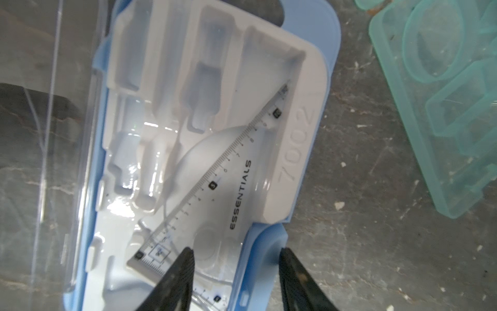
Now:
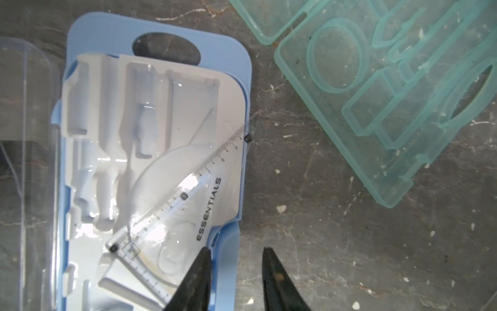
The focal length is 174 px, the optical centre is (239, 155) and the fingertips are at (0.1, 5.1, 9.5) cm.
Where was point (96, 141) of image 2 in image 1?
[147, 101]
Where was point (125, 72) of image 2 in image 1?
[199, 18]
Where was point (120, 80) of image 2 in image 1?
[190, 27]
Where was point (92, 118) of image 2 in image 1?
[148, 71]
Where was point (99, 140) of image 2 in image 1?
[152, 100]
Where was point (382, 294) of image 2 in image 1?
[417, 301]
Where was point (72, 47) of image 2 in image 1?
out of view
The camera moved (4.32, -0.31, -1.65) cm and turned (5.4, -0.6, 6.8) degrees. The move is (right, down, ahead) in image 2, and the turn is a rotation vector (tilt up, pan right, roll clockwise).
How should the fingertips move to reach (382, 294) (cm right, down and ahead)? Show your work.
Match in image 1: (417, 301)
Lens distortion: small
With the camera's turn undone = (417, 301) rotated by (-5.4, 0.6, -6.8) degrees = (455, 308)
Shift in x = 455 - 382 = 73 px
Pixels from centre = 455 - 239 = 216 px
Depth = (focal length * move right - pixels from centre * move ahead) / shift = (174 * 4.32 - 216 * (-1.65)) / 73 = (751.68 - (-356.4)) / 73 = 1108.08 / 73 = 15.2 cm
Right of the camera: about 12.6 cm
Down from the camera: about 11.3 cm
Offset = (right, down, depth) - fingertips = (12.6, 11.3, 15.2) - (0.1, 5.1, 9.5) = (12.5, 6.2, 5.7) cm
Would closing now pinch that exact spot? no
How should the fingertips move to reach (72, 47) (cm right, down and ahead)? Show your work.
Match in image 1: out of view, so can't triangulate
Depth by eye: about 9.1 cm
Right of the camera: about -8.7 cm
Down from the camera: about -5.3 cm
Offset = (right, down, depth) - fingertips = (-8.7, -5.3, 9.1) - (0.1, 5.1, 9.5) = (-8.8, -10.4, -0.4) cm
Would closing now pinch that exact spot? no
